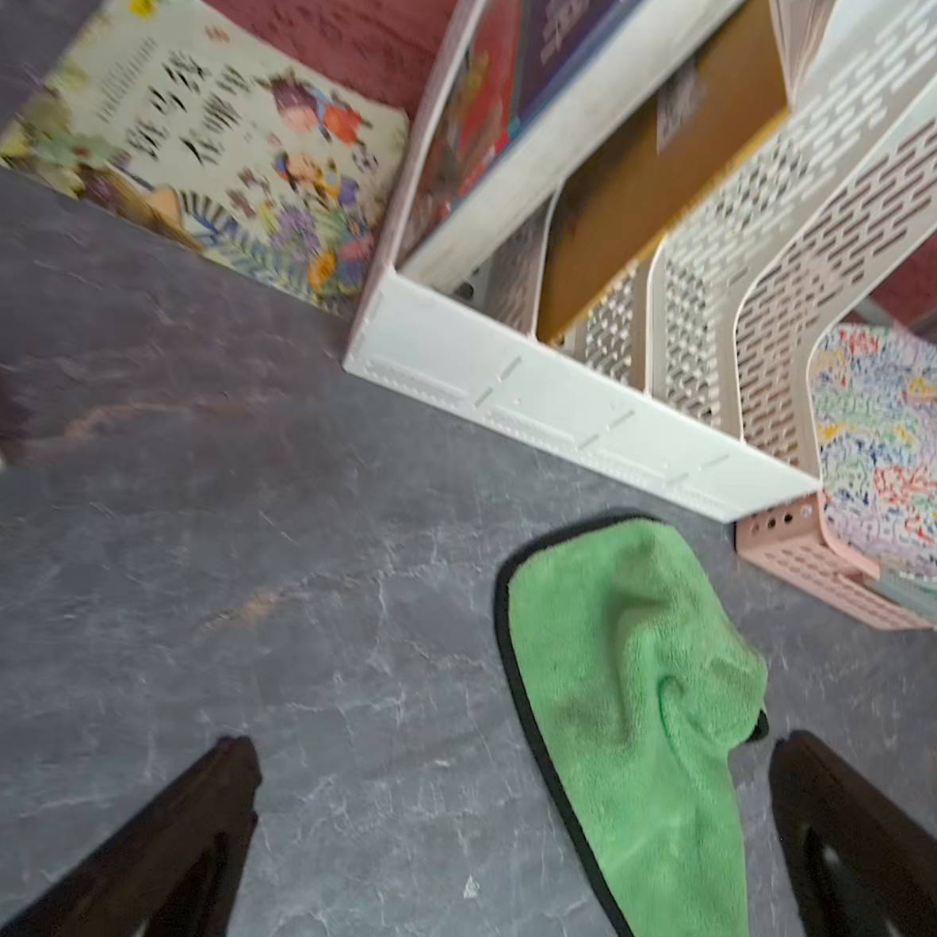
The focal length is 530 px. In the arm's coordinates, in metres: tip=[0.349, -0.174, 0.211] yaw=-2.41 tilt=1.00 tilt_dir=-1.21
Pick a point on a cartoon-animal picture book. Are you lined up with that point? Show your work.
Cartoon-animal picture book: at (174, 126)
Spot straight below the gripper: (307, 737)
Error right in the image ≈ -0.127 m
Error up in the image ≈ 0.310 m
Image right, in the arm's axes = (cos(yaw), sin(yaw)) = (cos(-2.41), sin(-2.41)) = (-0.744, -0.668)
Image up, in the arm's axes = (-sin(yaw), cos(yaw)) = (0.668, -0.744)
Move = error right * image right + error up * image up = -0.127 * (-0.744, -0.668) + 0.310 * (0.668, -0.744) = (0.302, -0.146) m
Target = tip + move = (0.349, -0.174) + (0.302, -0.146) = (0.651, -0.320) m
Distance to move = sqrt(0.302^2 + (-0.146)^2) = 0.335 m
Lined up (within 0.02 m)? 0.335 >= 0.02, so no
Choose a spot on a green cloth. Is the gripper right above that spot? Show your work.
Green cloth: at (640, 697)
Spot straight below the gripper: (307, 737)
Error right in the image ≈ 0.178 m
Error up in the image ≈ 0.019 m
Image right, in the arm's axes = (cos(yaw), sin(yaw)) = (cos(-2.41), sin(-2.41)) = (-0.744, -0.668)
Image up, in the arm's axes = (-sin(yaw), cos(yaw)) = (0.668, -0.744)
Move = error right * image right + error up * image up = 0.178 * (-0.744, -0.668) + 0.019 * (0.668, -0.744) = (-0.120, -0.133) m
Target = tip + move = (0.349, -0.174) + (-0.120, -0.133) = (0.229, -0.307) m
Distance to move = sqrt((-0.120)^2 + (-0.133)^2) = 0.179 m
Lined up (within 0.02 m)? 0.179 >= 0.02, so no
